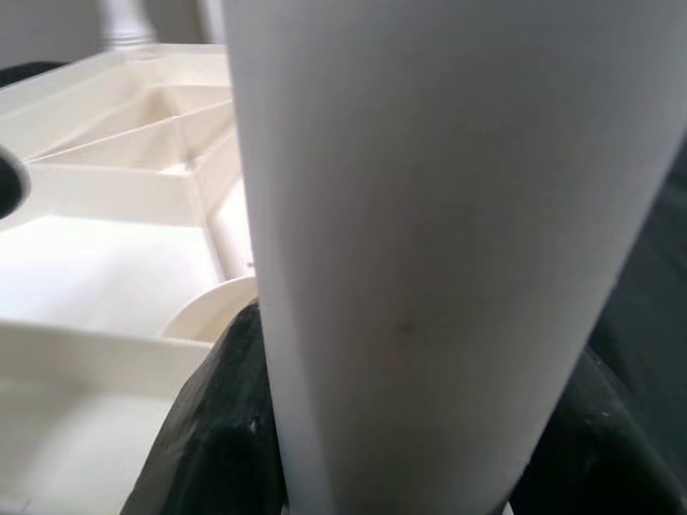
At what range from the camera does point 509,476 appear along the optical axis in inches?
2.32

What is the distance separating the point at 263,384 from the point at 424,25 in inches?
1.92

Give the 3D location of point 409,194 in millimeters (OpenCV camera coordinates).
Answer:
(8, -7, 50)

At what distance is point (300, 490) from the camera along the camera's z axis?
6.3 cm

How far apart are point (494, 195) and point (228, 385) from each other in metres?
0.04

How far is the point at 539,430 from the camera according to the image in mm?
58

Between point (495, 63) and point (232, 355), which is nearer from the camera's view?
point (495, 63)

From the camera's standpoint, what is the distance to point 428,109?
45 mm

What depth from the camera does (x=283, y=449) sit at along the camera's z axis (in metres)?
0.06

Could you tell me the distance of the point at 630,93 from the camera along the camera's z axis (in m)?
0.04

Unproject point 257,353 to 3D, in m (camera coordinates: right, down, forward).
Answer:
(-0.013, 0.015, 0.065)

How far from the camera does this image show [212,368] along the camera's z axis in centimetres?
6.3

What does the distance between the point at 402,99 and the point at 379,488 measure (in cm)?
4.9

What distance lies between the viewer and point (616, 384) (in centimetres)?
6.1

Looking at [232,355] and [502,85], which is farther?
[232,355]

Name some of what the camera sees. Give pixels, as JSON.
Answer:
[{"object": "leg", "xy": [428, 246]}]

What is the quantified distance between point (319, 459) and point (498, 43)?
0.06 m
